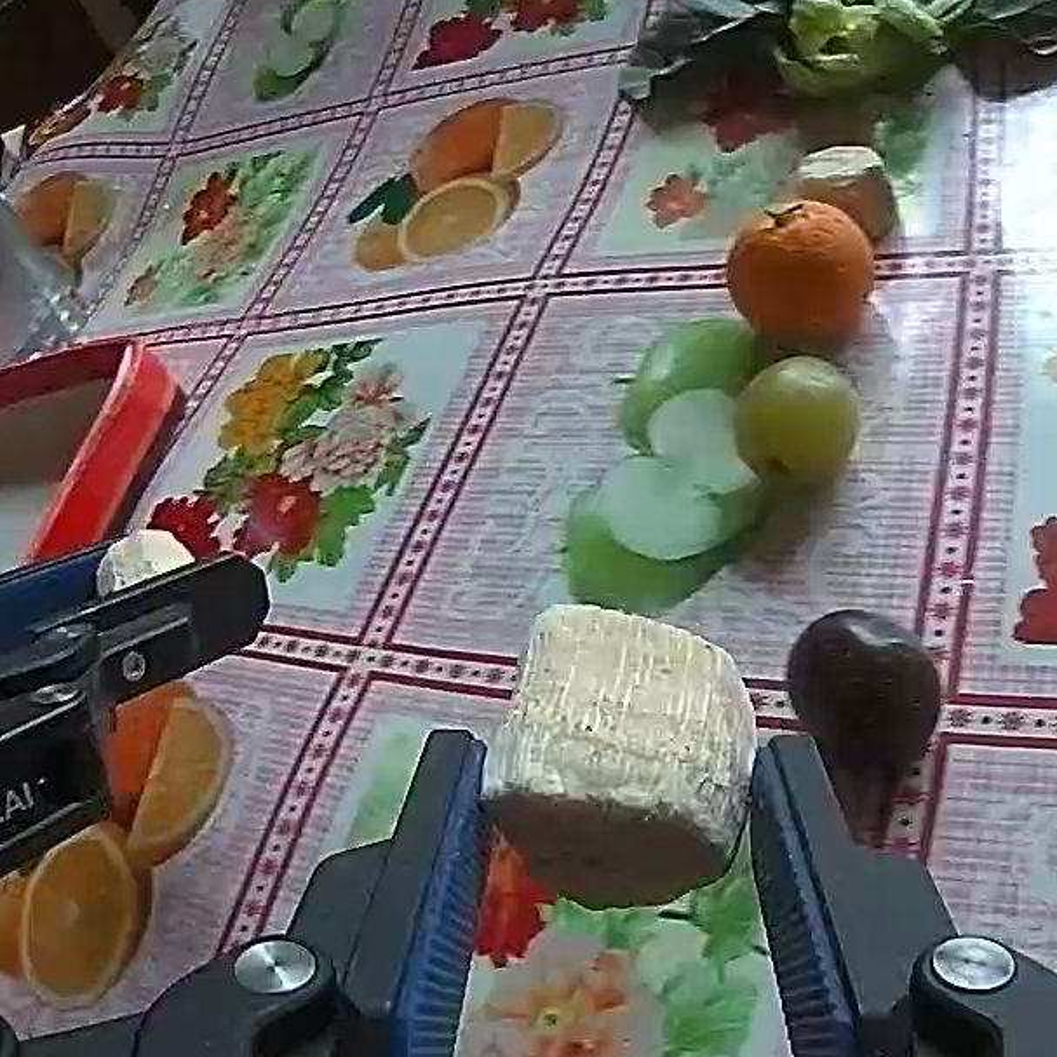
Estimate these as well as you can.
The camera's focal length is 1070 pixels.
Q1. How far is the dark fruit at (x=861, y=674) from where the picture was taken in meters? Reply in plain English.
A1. The camera is 0.167 metres from the dark fruit at (x=861, y=674).

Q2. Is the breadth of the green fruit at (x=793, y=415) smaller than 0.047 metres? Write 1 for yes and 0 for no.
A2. 1

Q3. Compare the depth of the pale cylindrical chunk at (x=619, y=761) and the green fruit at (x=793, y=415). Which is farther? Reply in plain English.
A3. The green fruit, by depth.

